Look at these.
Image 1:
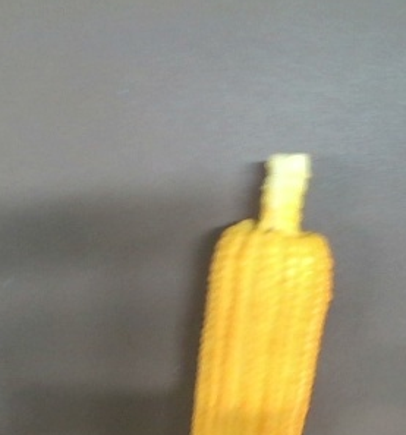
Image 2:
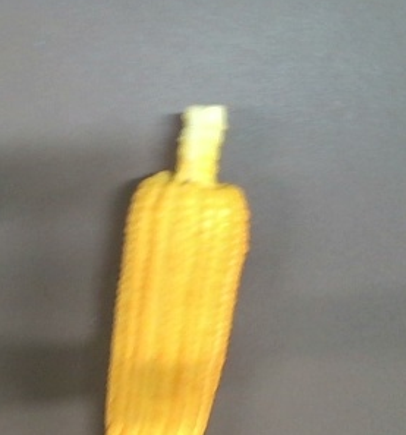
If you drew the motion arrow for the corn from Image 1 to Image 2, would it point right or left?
Left
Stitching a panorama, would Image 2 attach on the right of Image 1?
Yes
